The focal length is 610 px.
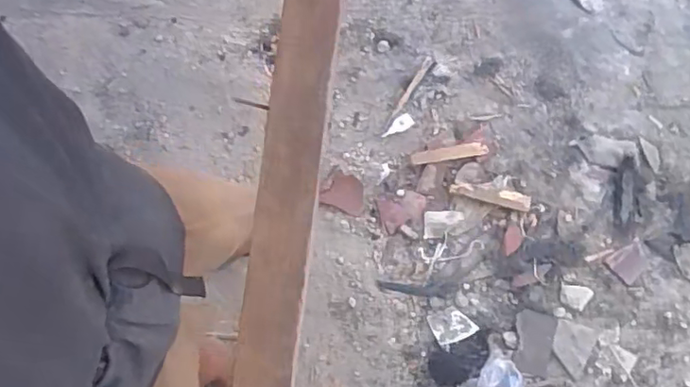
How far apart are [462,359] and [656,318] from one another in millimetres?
471

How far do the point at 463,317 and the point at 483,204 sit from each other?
0.27 m

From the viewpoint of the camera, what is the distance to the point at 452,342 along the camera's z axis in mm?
1397

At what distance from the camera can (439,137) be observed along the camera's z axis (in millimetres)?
1502

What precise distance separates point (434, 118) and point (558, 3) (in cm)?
43.5

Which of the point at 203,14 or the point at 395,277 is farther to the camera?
the point at 203,14

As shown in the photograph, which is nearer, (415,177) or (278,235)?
(278,235)

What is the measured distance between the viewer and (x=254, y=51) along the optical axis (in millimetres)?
1535

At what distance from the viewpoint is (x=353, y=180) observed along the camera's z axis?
1.48 metres

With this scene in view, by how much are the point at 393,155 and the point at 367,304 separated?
36.9 cm

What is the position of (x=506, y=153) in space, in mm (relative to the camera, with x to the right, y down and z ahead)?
(394, -98, 1484)

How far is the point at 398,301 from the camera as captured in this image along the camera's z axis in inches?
55.82

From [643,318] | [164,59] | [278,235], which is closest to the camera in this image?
[278,235]

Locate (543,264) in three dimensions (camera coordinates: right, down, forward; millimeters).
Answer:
(467, 168, 1430)

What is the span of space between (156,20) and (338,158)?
2.003ft

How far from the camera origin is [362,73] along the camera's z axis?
1543 mm

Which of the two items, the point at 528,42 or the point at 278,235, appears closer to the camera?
the point at 278,235

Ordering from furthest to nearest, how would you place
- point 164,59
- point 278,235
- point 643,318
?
1. point 164,59
2. point 643,318
3. point 278,235

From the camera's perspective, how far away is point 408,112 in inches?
59.64

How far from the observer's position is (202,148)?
1.51 m

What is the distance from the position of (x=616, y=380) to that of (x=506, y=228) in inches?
16.56

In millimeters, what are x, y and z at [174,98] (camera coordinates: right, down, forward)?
(-431, -240, 1533)

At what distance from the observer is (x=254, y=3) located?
62.23 inches
